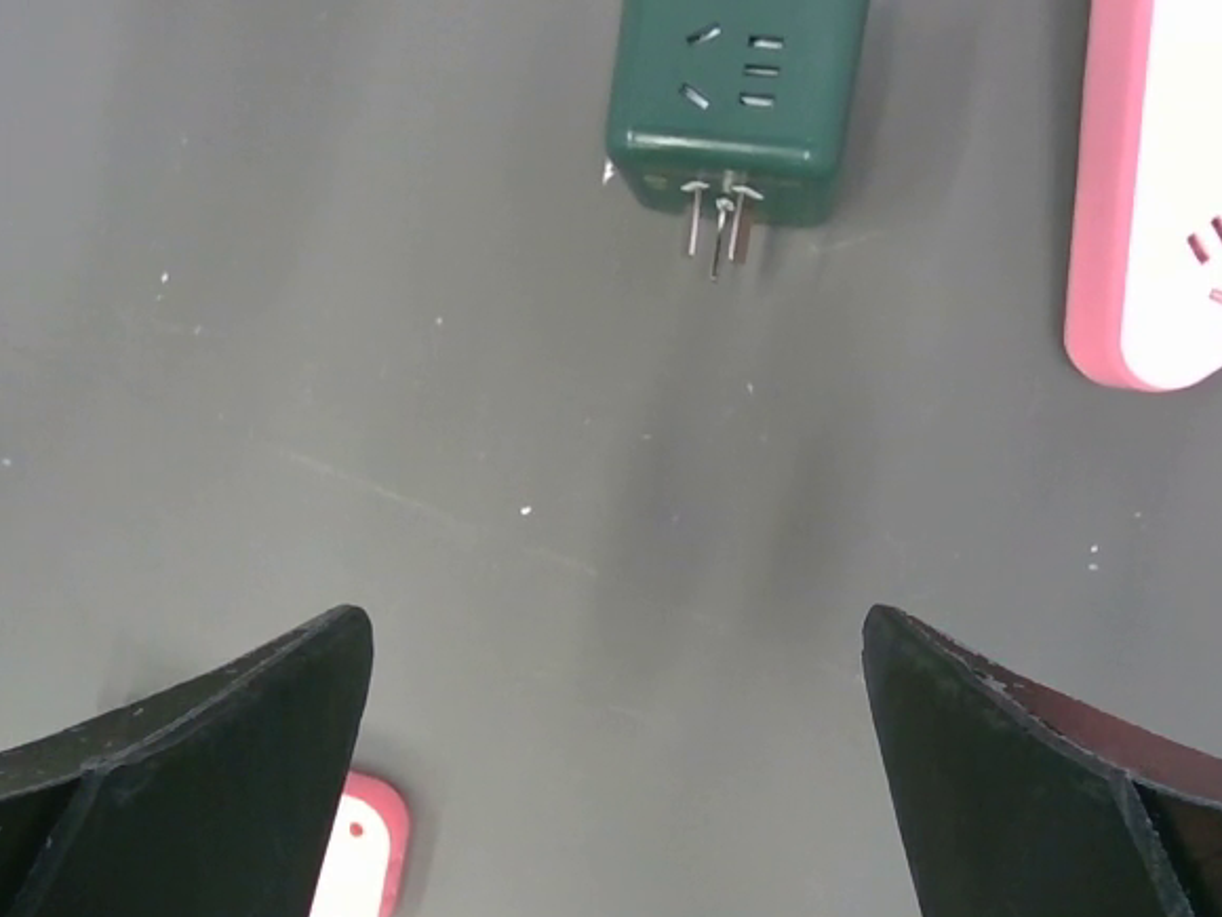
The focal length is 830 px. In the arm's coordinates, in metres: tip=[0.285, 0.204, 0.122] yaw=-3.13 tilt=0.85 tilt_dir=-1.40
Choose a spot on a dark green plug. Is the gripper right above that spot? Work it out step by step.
Dark green plug: at (732, 89)
Spot straight below the gripper: (681, 564)
Offset right in the image ≈ 0.017 m
Offset up in the image ≈ 0.116 m
Image right, in the arm's axes = (cos(yaw), sin(yaw)) = (cos(-3.13), sin(-3.13)) = (-1.000, -0.012)
Image up, in the arm's axes = (-sin(yaw), cos(yaw)) = (0.012, -1.000)
Move = offset right · image right + offset up · image up = 0.017 · (-1.000, -0.012) + 0.116 · (0.012, -1.000) = (-0.016, -0.116) m
New position = tip + move = (0.285, 0.204) + (-0.016, -0.116) = (0.269, 0.088) m
Length of the move = √((-0.016)² + (-0.116)²) = 0.117 m
Lined up (within 0.02 m)? 0.117 ≥ 0.02, so no
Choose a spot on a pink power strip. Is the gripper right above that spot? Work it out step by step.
Pink power strip: at (1191, 232)
Spot straight below the gripper: (681, 564)
Offset right in the image ≈ 0.125 m
Offset up in the image ≈ 0.087 m
Image right, in the arm's axes = (cos(yaw), sin(yaw)) = (cos(-3.13), sin(-3.13)) = (-1.000, -0.012)
Image up, in the arm's axes = (-sin(yaw), cos(yaw)) = (0.012, -1.000)
Move = offset right · image right + offset up · image up = 0.125 · (-1.000, -0.012) + 0.087 · (0.012, -1.000) = (-0.124, -0.088) m
New position = tip + move = (0.285, 0.204) + (-0.124, -0.088) = (0.161, 0.116) m
Length of the move = √((-0.124)² + (-0.088)²) = 0.152 m
Lined up (within 0.02 m)? 0.152 ≥ 0.02, so no
